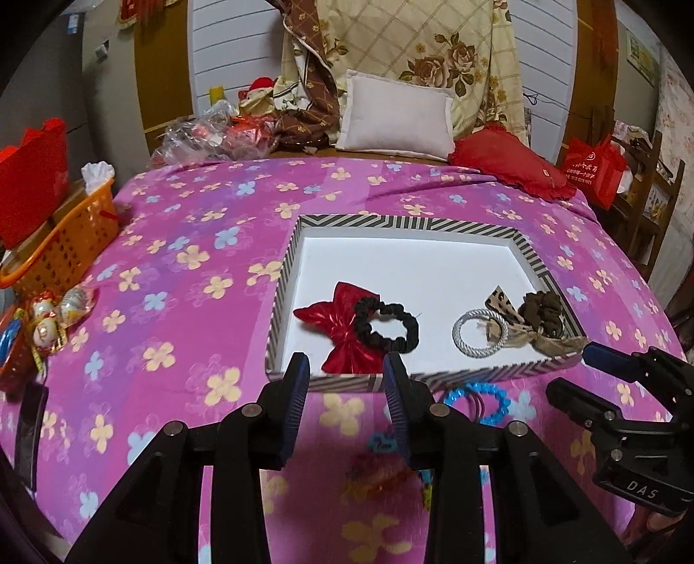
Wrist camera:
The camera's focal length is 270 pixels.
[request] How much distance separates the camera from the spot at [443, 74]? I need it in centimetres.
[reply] Somewhere near 71.6cm.
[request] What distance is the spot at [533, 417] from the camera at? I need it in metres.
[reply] That's 0.184m.
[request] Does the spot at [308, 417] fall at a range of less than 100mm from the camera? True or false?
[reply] False
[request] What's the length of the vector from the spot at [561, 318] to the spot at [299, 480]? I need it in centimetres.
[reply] roughly 30.6cm
